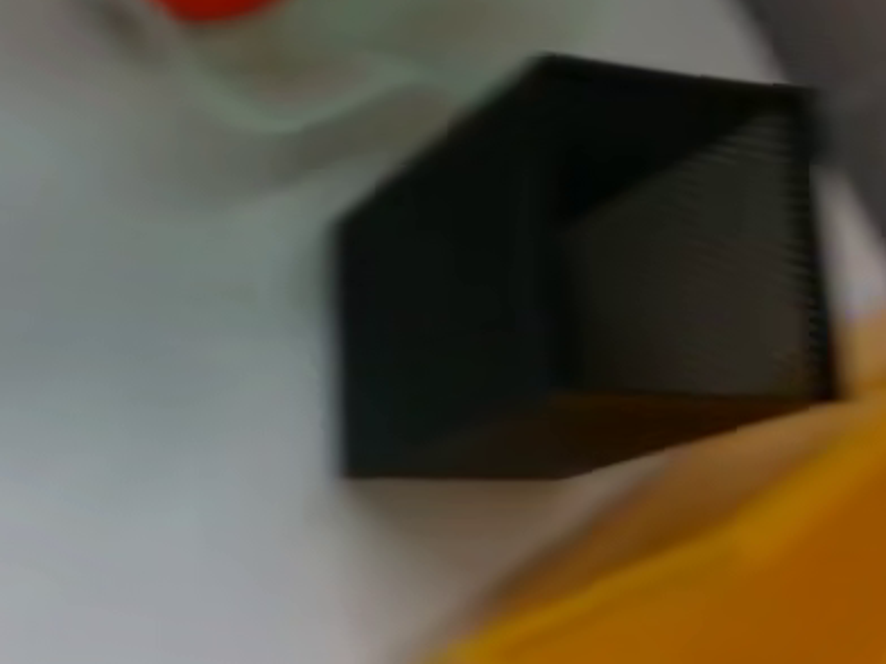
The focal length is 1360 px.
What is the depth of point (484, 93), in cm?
36.2
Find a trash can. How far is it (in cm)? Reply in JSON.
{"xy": [844, 633], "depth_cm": 40.2}
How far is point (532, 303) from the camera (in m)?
0.281
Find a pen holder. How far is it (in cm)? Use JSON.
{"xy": [572, 276], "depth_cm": 39.0}
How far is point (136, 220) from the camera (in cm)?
35.6
